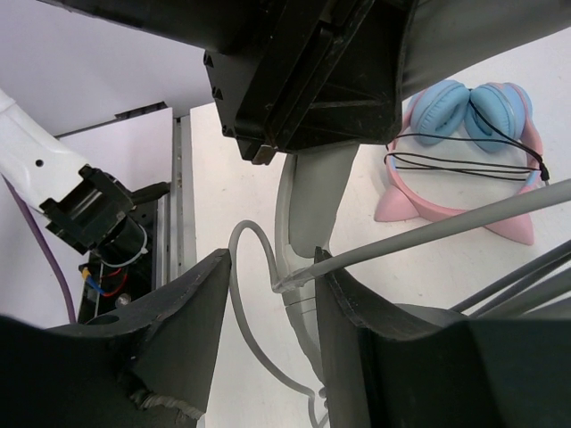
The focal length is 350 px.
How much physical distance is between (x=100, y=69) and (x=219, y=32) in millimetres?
597

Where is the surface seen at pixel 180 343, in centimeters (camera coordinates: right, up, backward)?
(-2.5, -2.9, -8.1)

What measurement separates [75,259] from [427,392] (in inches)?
21.48

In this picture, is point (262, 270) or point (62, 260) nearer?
point (262, 270)

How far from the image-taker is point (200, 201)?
19.88 inches

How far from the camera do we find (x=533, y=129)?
1.344 ft

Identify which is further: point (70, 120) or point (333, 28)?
point (70, 120)

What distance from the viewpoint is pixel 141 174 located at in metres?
0.56

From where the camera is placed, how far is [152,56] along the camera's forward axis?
0.58m

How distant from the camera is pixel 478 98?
42.9 centimetres

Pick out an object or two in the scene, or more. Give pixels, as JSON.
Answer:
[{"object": "cable", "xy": [446, 227]}]

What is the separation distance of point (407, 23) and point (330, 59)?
3.4 centimetres

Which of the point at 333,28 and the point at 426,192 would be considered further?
the point at 426,192

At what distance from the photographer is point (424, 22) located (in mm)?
126

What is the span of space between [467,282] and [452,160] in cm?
17.2

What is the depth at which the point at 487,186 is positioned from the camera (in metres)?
0.43

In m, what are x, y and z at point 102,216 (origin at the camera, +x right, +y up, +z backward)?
(-0.194, 0.003, -0.366)

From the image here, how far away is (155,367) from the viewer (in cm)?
6.6
